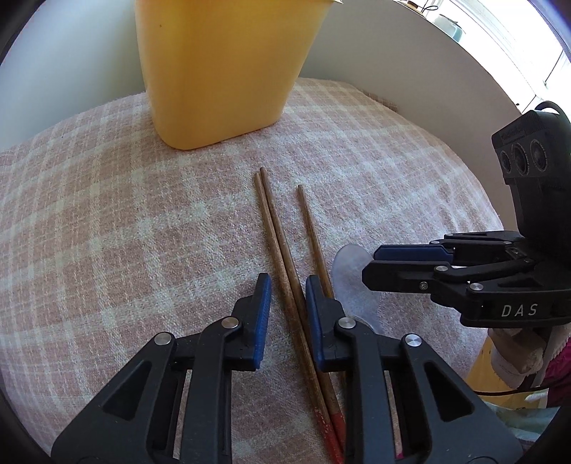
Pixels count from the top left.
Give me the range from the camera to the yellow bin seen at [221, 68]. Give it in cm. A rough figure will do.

10 centimetres

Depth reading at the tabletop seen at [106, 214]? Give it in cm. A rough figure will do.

11 centimetres

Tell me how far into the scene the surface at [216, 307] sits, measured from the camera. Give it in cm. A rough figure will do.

11 centimetres

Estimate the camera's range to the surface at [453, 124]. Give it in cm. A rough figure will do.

30 centimetres

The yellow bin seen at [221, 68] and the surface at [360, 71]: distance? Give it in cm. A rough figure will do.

31 centimetres

